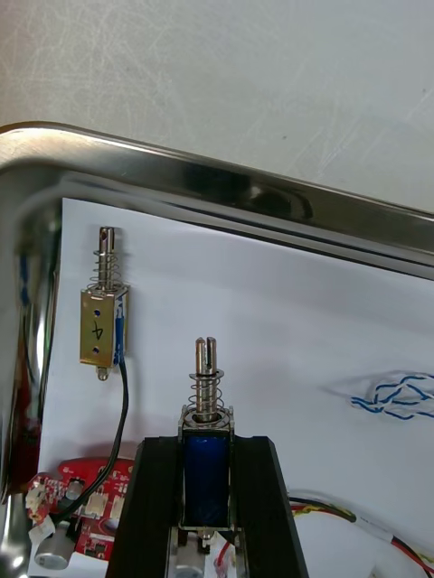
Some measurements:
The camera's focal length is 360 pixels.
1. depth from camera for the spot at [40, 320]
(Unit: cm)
14.3 cm
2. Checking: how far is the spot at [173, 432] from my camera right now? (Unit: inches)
6.4 in
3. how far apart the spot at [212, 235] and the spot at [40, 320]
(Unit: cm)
7.8 cm
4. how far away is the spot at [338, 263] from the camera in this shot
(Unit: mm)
138 mm
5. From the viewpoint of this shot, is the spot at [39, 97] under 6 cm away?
No
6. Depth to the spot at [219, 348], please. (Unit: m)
0.149 m
